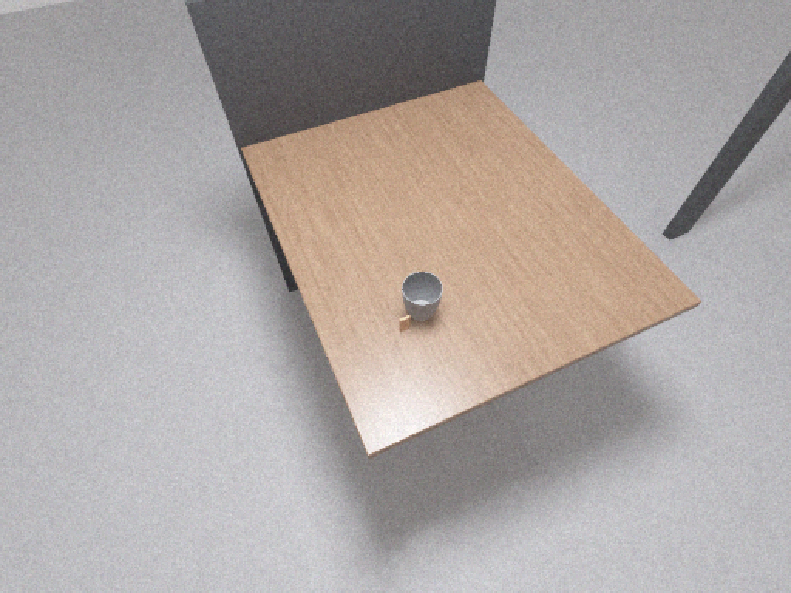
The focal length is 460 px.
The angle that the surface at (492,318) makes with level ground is 0°.
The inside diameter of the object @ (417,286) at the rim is 9.0 cm.
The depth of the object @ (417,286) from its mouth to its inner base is 9.5 cm.
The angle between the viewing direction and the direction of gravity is 34°.
